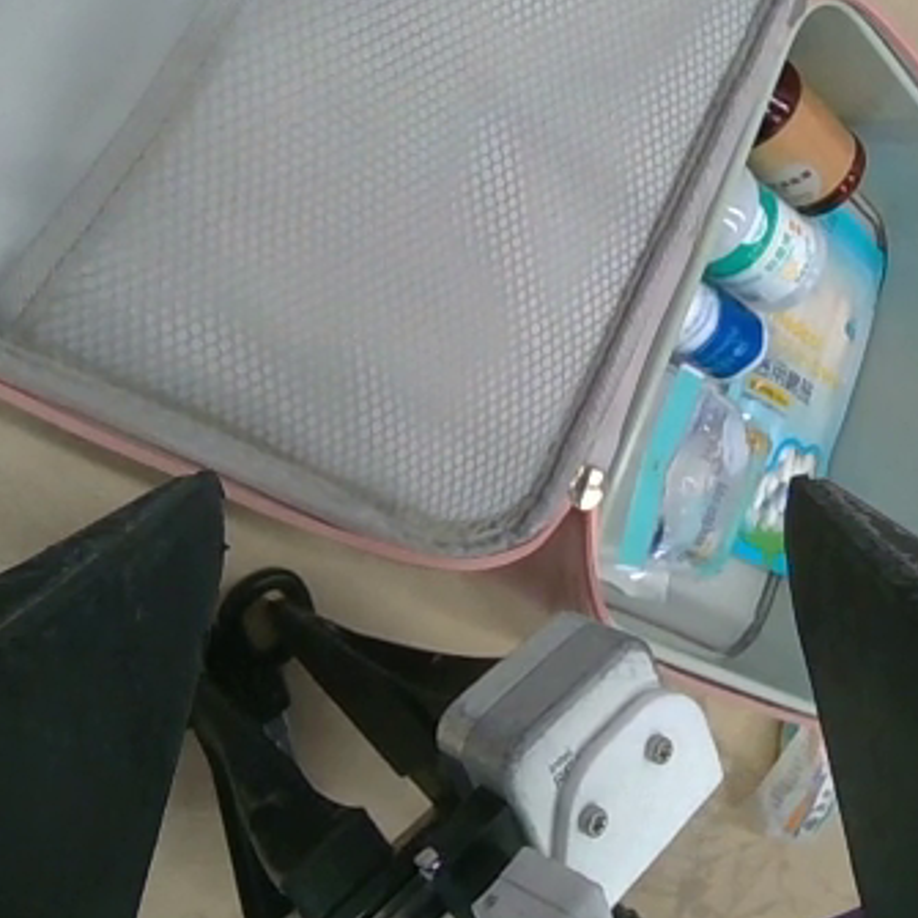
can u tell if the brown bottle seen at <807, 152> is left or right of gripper right
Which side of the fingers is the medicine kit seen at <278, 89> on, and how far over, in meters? left by 0.064 m
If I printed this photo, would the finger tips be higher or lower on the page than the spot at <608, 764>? higher
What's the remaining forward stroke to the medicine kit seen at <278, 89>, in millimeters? 149 mm
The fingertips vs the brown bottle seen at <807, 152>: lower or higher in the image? lower
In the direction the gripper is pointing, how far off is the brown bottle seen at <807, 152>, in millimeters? 262 mm
